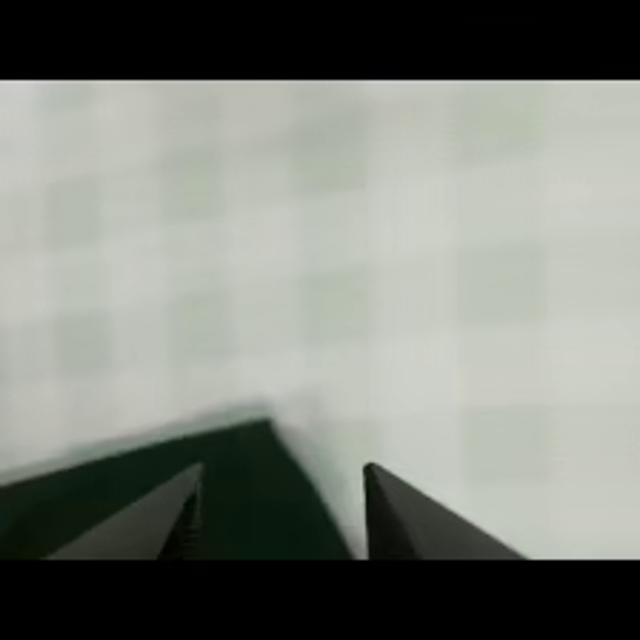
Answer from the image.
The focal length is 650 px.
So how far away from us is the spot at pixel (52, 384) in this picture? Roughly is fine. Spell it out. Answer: Forty centimetres.
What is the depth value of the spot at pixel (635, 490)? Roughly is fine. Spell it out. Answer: Twenty-nine centimetres.
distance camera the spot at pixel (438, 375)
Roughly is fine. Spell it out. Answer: Thirty-two centimetres.
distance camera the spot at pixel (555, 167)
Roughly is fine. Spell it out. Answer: Thirty centimetres.
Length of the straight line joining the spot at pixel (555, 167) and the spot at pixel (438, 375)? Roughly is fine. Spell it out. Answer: Eleven centimetres.
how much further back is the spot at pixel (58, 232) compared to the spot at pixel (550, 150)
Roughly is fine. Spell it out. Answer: Nine centimetres.
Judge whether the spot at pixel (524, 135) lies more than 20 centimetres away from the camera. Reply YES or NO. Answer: YES.
